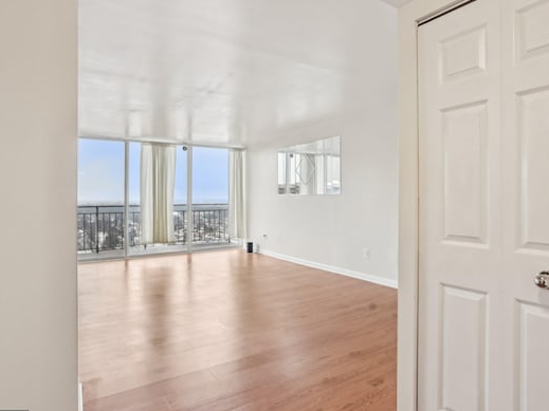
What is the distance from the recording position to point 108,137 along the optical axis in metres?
6.82

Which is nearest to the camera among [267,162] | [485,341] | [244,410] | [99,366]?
[485,341]

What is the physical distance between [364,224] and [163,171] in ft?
14.5

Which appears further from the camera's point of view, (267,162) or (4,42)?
(267,162)

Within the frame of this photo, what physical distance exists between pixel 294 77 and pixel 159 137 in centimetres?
432

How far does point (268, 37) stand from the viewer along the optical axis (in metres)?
2.57

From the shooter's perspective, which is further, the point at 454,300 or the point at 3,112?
the point at 454,300

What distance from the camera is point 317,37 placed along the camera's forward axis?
8.43ft

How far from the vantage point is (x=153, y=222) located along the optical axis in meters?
7.10

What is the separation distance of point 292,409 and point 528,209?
5.17ft

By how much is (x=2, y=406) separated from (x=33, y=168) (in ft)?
2.55

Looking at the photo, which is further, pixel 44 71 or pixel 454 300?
pixel 454 300

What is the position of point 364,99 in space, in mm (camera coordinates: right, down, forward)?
(1145, -1339, 4253)

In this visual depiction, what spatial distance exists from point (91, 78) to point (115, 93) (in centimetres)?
52

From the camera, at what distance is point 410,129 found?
5.28 feet

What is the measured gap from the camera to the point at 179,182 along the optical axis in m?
7.49

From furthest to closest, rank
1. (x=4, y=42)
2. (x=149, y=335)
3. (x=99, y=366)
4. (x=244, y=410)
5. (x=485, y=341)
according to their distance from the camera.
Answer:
1. (x=149, y=335)
2. (x=99, y=366)
3. (x=244, y=410)
4. (x=485, y=341)
5. (x=4, y=42)

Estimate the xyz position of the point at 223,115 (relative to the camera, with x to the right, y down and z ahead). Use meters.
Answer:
(-0.74, -1.33, 5.08)

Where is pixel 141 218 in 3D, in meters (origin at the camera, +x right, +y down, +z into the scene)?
(-2.67, 0.26, 7.01)

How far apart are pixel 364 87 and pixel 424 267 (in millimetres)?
2703

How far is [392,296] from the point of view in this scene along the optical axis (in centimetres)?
406

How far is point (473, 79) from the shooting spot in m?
1.37

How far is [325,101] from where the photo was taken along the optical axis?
14.2ft
